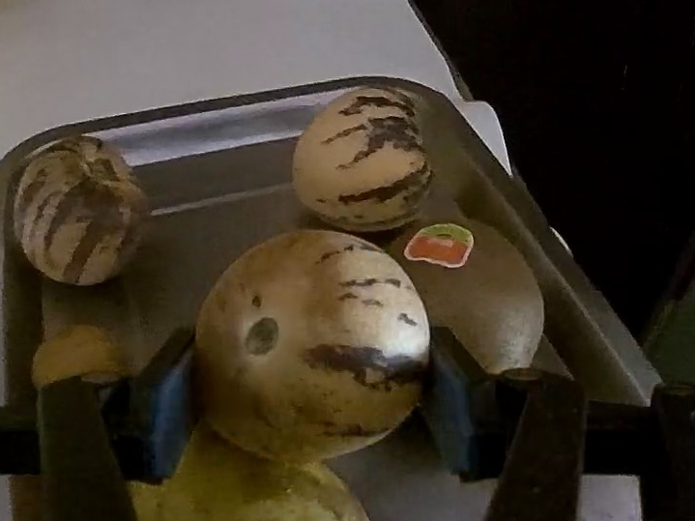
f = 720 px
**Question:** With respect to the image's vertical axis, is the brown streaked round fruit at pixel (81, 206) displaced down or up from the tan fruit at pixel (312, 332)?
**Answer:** up

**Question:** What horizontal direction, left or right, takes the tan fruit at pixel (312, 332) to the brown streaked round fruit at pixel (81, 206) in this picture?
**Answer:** left

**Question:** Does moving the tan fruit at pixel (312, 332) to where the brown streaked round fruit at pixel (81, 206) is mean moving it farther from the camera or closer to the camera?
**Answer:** farther

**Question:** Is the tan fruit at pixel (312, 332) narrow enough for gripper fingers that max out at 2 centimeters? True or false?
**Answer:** false

